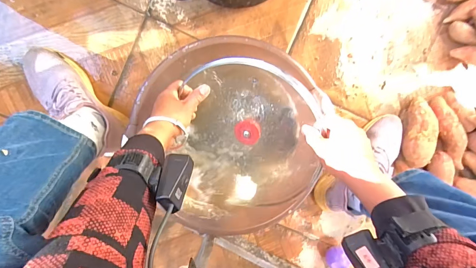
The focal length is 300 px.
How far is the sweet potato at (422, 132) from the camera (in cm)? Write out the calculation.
Endpoints: (420, 96), (416, 168)
Physical span: about 16.1 cm
Span in pixels = sqrt((420 - 416)^2 + (168 - 96)^2) = 72 px
Distance from the camera = focal length * physical span / span in pixels = 300 * 16.1 / 72 = 67.1 cm
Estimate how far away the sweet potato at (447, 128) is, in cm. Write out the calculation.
Endpoints: (438, 95), (462, 169)
Physical span: about 17.8 cm
Span in pixels = sqrt((462 - 438)^2 + (169 - 95)^2) = 78 px
Distance from the camera = focal length * physical span / span in pixels = 300 * 17.8 / 78 = 68.5 cm
